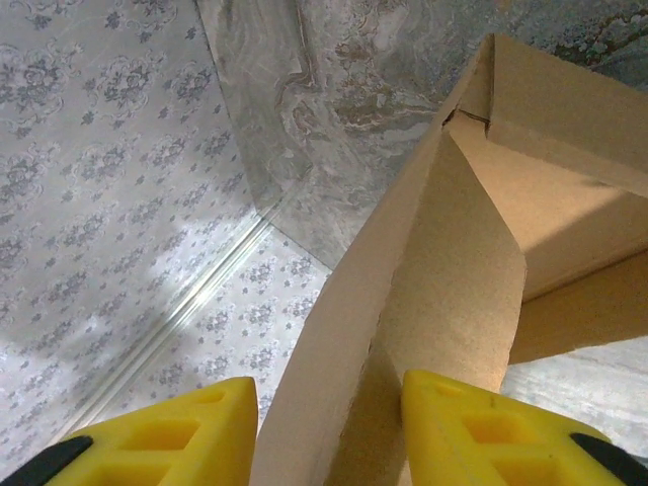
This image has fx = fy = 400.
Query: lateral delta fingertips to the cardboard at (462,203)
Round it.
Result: 4 cm to the right
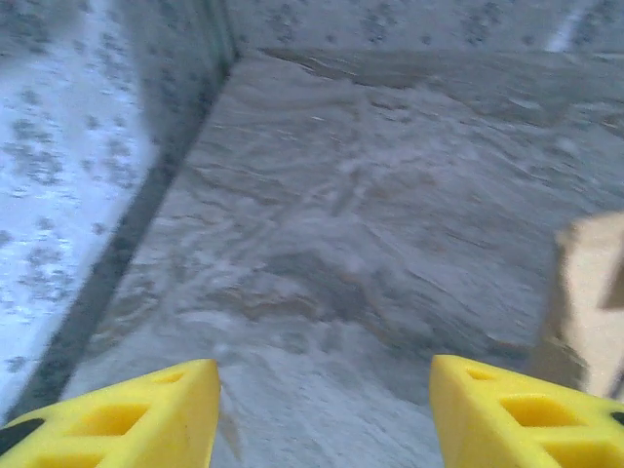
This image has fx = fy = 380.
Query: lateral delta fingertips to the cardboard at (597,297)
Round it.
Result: 10 cm to the right
